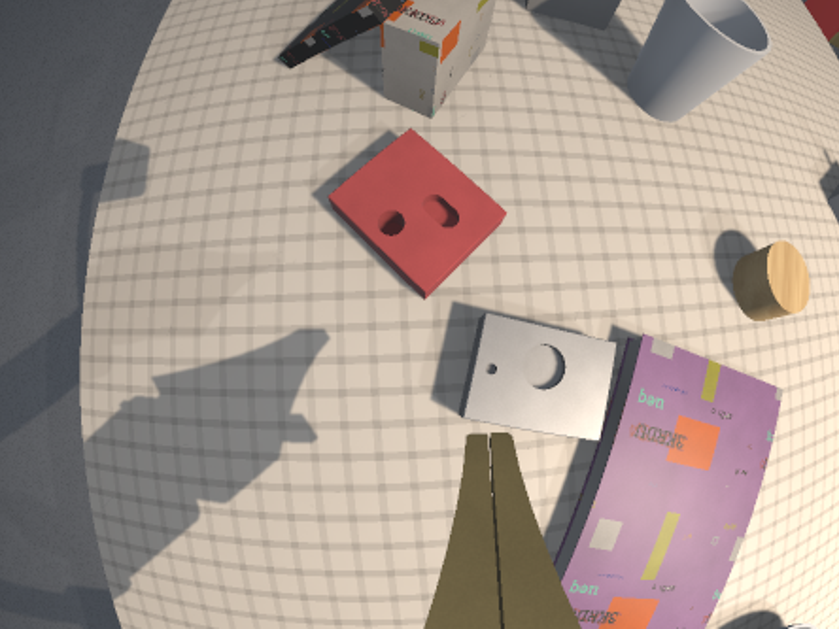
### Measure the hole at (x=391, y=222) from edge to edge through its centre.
0.5 inches.

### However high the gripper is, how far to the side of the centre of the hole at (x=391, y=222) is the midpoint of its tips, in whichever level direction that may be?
4.0 inches.

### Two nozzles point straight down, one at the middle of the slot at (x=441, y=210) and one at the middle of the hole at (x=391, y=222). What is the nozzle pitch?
1.0 inches.

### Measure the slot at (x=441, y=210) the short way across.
0.5 inches.

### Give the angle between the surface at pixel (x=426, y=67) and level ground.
89 degrees.

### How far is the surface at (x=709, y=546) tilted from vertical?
90 degrees.

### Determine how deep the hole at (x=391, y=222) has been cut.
0.7 inches.

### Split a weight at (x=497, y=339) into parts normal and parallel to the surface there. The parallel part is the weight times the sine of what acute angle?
0 degrees.

